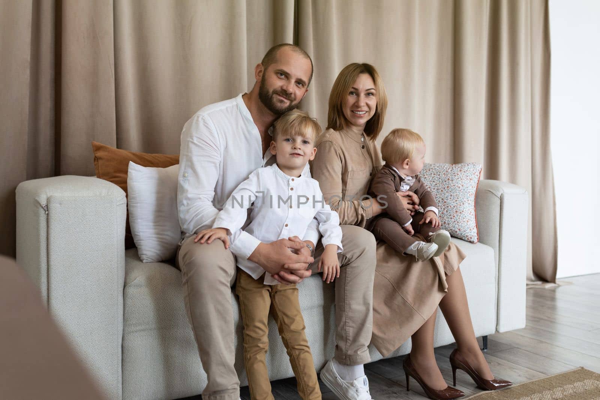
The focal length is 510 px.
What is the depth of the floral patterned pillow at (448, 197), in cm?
211.7
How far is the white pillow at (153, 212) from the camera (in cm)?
168.5
